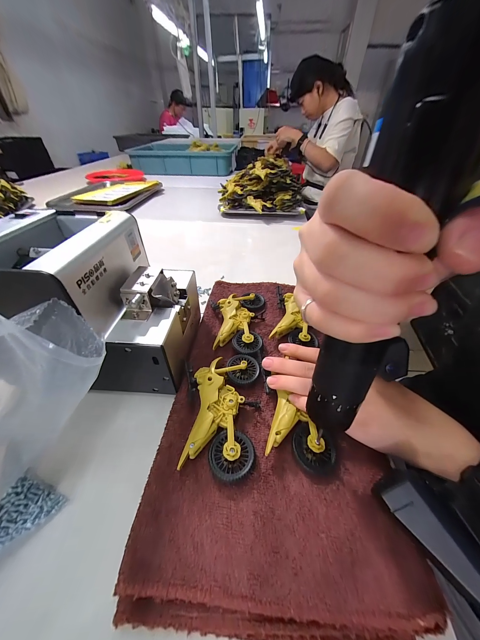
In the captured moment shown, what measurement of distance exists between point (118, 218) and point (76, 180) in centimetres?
129.6

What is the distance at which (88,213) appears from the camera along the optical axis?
65.1 cm

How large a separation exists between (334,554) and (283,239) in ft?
2.067

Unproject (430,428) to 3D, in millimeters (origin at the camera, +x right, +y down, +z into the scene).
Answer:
(152, 86, 179)

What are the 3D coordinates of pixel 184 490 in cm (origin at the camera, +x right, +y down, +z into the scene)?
(-4.3, 13.2, 17.4)

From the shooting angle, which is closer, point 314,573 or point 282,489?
point 314,573

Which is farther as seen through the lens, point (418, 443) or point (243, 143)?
point (243, 143)

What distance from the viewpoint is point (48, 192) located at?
1.077 m

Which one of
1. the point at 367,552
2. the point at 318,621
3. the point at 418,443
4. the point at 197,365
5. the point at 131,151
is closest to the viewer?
the point at 318,621

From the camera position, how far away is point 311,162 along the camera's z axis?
1088 millimetres

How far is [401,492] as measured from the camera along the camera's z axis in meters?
0.152

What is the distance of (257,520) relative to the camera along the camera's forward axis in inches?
6.36

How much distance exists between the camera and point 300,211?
0.647 meters

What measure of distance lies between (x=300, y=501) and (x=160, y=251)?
2.211 feet

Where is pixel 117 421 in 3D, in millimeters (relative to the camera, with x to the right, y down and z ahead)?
(-122, 101, 225)

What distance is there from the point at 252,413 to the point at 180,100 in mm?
2897

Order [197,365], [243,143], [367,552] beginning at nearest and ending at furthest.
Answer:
[367,552]
[197,365]
[243,143]

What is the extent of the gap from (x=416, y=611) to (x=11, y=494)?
0.875 ft

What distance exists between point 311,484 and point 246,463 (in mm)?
54

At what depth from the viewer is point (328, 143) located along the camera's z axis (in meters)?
1.068

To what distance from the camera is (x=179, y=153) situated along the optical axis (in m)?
1.006

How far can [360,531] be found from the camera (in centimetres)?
15.5
